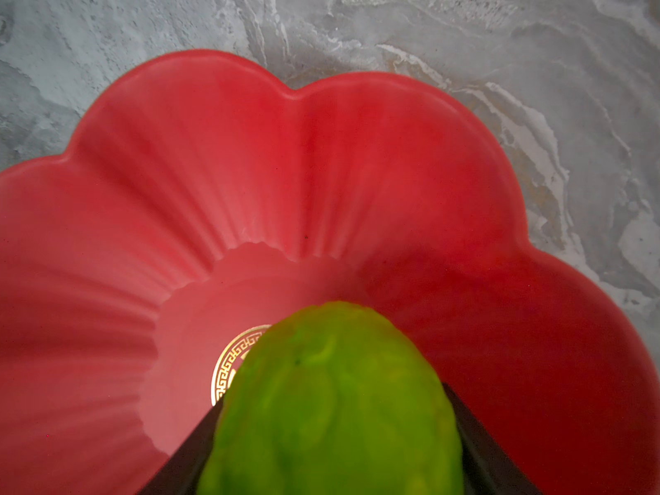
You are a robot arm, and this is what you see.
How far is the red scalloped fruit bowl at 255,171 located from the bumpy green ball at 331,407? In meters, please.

~0.093 meters

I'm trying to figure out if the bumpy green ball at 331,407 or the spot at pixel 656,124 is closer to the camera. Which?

The bumpy green ball at 331,407 is in front.

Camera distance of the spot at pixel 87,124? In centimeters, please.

10.1 centimeters from the camera.

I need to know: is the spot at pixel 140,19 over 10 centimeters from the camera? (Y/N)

Y

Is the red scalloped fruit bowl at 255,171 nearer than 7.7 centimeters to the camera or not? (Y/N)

N

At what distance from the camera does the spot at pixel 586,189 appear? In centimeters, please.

That's 12.8 centimeters.

